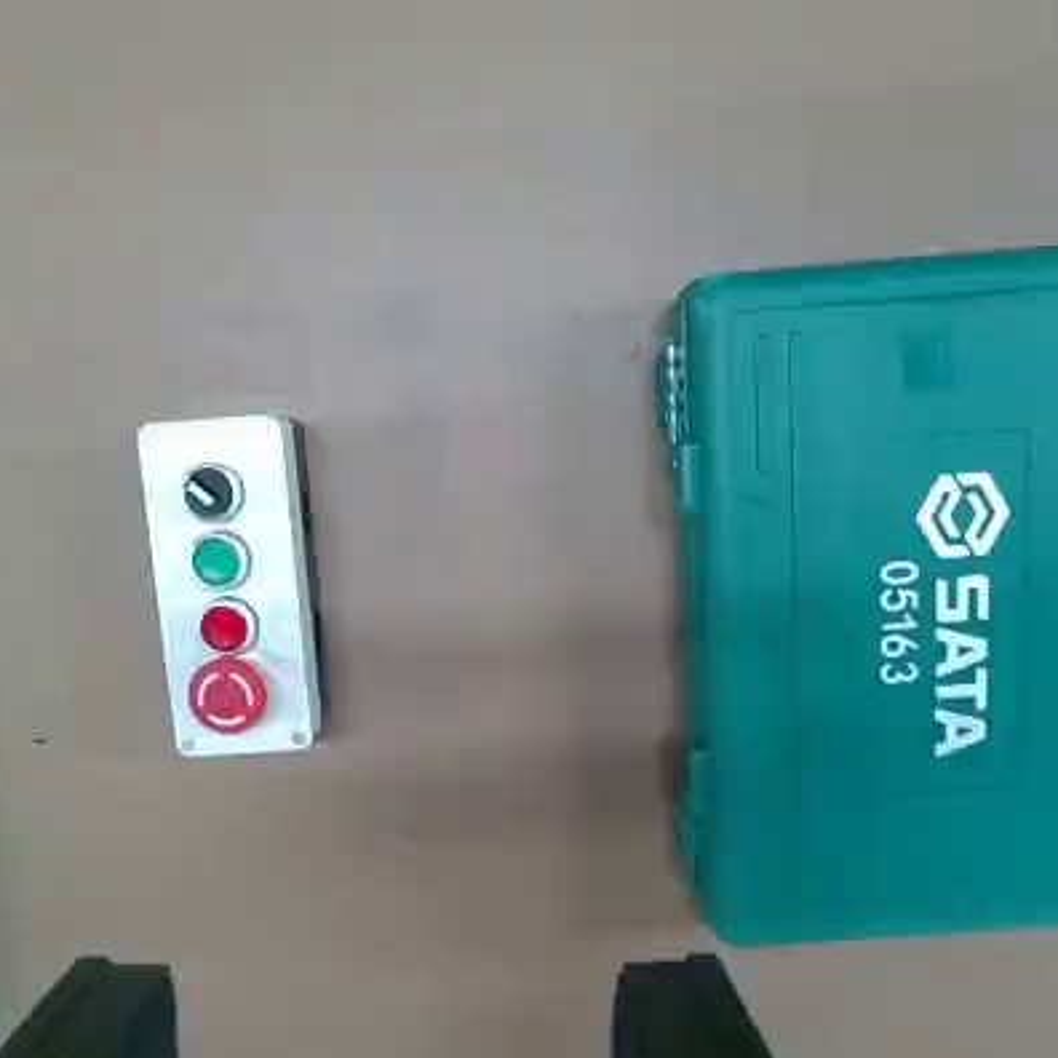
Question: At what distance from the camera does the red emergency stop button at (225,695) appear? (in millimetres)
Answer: I'd estimate 507 millimetres.

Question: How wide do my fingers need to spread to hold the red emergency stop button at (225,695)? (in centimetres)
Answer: Probably around 3.9 centimetres.

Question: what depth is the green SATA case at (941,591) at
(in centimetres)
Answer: It's about 50.9 centimetres away.

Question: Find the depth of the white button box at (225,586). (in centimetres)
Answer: The depth is 50.8 centimetres.

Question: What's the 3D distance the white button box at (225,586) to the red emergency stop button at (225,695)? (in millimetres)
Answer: The distance is about 54 millimetres.

